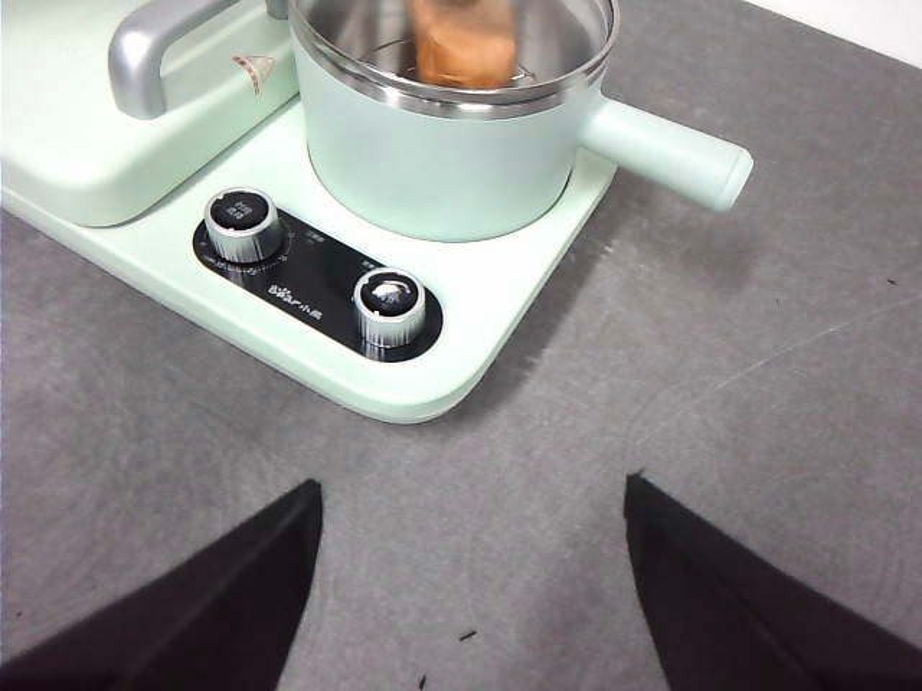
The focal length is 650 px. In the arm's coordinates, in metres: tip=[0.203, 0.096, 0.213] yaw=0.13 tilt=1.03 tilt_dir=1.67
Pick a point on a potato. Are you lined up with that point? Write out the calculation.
Potato: pixel (461, 45)
Going straight down, the gripper lands: below the picture
Error right in the picture ≈ -0.004 m
Error up in the picture ≈ 0.250 m
Picture right, in the arm's axes = (cos(yaw), sin(yaw)) = (cos(0.13), sin(0.13)) = (0.992, 0.130)
Picture up, in the arm's axes = (-sin(yaw), cos(yaw)) = (-0.130, 0.992)
Move = error right × picture right + error up × picture up = -0.004 × (0.992, 0.130) + 0.250 × (-0.130, 0.992) = (-0.036, 0.247) m
New position = tip + move = (0.203, 0.096) + (-0.036, 0.247) = (0.167, 0.343) m
Distance to move = √((-0.036)² + 0.247²) = 0.250 m
Lined up (within 0.02 m)? 0.250 ≥ 0.02, so no
